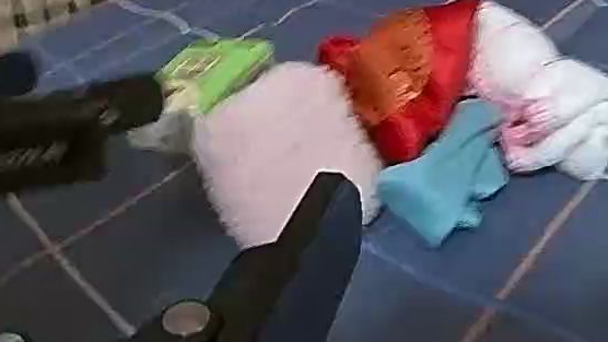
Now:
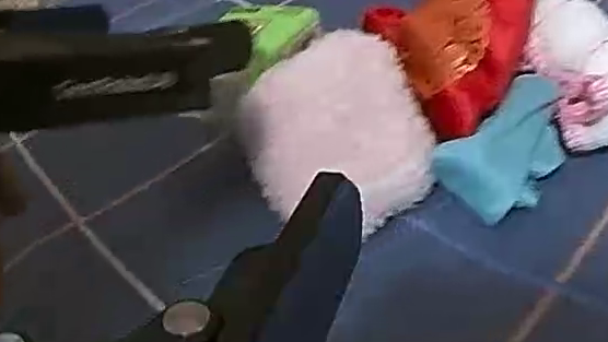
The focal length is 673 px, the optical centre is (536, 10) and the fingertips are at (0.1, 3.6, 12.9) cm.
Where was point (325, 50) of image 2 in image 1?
[274, 82]
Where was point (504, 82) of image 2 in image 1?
[447, 107]
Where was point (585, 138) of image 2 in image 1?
[526, 159]
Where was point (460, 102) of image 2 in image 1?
[405, 128]
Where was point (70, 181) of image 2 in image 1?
[42, 213]
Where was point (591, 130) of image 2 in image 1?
[531, 152]
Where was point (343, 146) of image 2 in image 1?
[292, 174]
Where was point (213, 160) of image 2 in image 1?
[174, 189]
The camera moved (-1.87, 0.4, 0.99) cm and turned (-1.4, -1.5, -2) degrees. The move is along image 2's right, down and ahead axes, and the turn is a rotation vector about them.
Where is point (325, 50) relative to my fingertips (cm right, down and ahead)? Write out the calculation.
Same point in image 1: (274, 82)
Lens distortion: too large to triangulate
Depth by eye ≈ 24.3 cm
Right of the camera ≈ -7.9 cm
Down from the camera ≈ 1.5 cm
From the fingertips = (right, down, depth) − fingertips = (-7.9, 1.5, 24.3) − (0.1, 3.6, 12.9) = (-8.0, -2.1, 11.4) cm
Between the fingers? no
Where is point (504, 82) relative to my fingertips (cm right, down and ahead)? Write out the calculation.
Same point in image 1: (447, 107)
Lens distortion: small
Without the rotation = (447, 107) rotated by (1.4, 1.5, 2) degrees = (462, 87)
Parallax in x = 462 − 504 = -42 px
Pixels from centre = 462 − 536 = -74 px
Depth = (focal length × move right − pixels from centre × move ahead) ÷ parallax = (673 × (-1.87) − (-74) × 0.99) ÷ (-42) = (-1258.51 − (-73.26)) ÷ (-42) = -1185.25 ÷ (-42) = 28.2 cm
Right of the camera = (x − centre x) × depth ÷ focal length = (504 − 536) × 28.2 ÷ 673 = -1.3 cm
Down from the camera = (y − centre y) × depth ÷ focal length = (82 − 10) × 28.2 ÷ 673 = 3.0 cm
From the fingertips = (right, down, depth) − fingertips = (-1.3, 3.0, 28.2) − (0.1, 3.6, 12.9) = (-1.4, -0.6, 15.3) cm
Between the fingers? no
